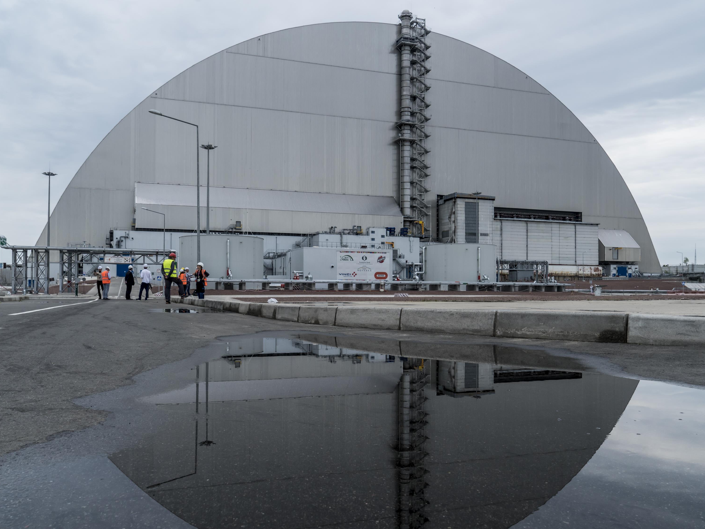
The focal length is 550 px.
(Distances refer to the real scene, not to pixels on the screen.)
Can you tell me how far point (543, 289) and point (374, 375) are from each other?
1681 inches

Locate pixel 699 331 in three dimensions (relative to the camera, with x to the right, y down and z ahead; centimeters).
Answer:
(410, 79, 659)

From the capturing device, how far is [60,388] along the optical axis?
434 centimetres

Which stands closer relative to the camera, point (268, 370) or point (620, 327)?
point (268, 370)

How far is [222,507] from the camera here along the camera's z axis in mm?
2086

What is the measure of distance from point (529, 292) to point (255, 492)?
4315cm

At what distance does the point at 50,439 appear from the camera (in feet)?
9.65

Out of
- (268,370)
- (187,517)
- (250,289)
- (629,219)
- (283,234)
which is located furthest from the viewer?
(629,219)

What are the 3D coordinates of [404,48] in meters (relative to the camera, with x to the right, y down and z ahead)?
(5.24, -21.63, 55.54)

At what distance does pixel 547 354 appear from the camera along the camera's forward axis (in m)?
6.28

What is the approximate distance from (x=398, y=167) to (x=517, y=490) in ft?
181

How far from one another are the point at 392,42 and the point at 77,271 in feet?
122

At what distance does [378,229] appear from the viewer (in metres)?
48.4

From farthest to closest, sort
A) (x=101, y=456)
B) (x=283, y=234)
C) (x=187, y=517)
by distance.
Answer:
(x=283, y=234) > (x=101, y=456) > (x=187, y=517)

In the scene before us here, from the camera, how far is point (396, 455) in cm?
268

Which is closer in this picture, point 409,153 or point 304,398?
point 304,398

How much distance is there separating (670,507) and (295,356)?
4605 mm

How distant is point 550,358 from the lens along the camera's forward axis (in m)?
5.97

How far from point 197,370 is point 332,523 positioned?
3.56 metres

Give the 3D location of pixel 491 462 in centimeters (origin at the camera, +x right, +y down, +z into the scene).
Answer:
(65, 92, 259)

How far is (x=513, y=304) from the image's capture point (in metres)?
16.5

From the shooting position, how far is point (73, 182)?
1977 inches

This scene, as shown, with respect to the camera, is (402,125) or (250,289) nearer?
(250,289)
